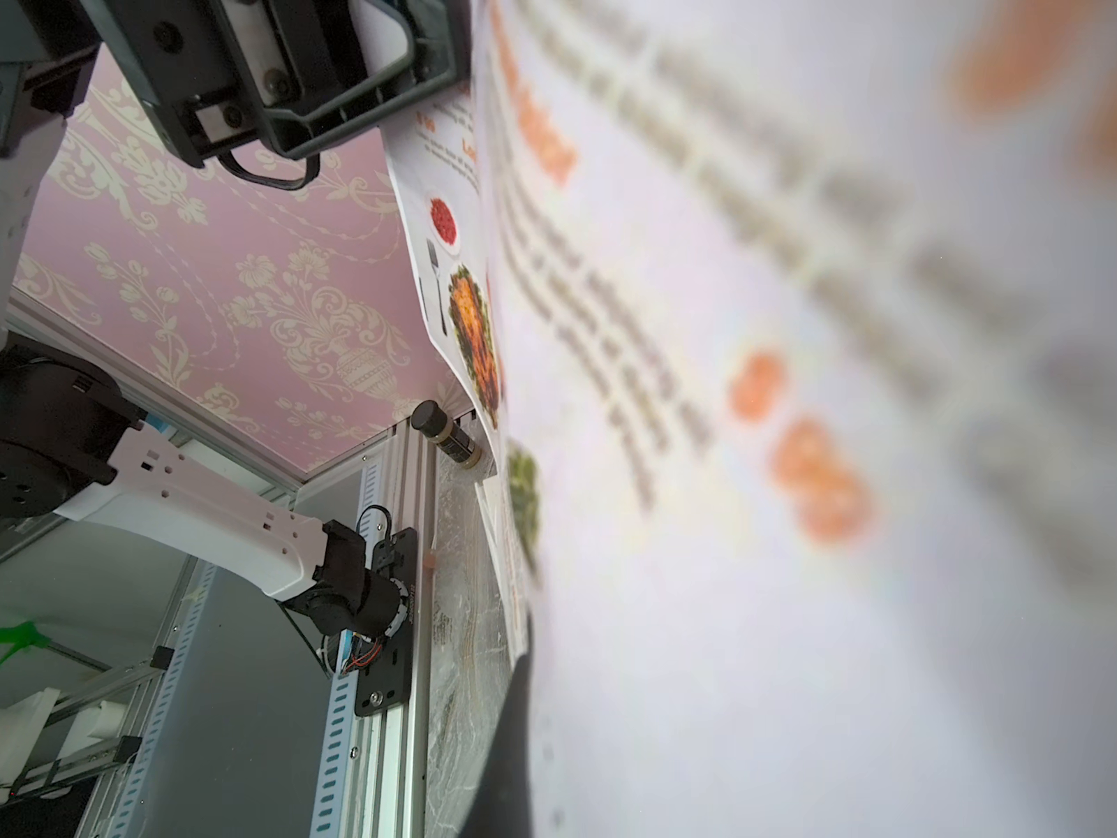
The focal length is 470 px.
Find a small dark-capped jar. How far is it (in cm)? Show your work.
Pixel: (449, 436)
Edges: (415, 407), (479, 459)
Size in the image = √((479 - 415)² + (459 - 407)²) = 82 px
Real size ≈ 11.2 cm
Depth = focal length × real size / size in the image = 470 × 11.2 / 82 = 64.2 cm
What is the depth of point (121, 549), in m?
1.047
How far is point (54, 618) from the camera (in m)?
1.217
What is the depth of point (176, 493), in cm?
38.5
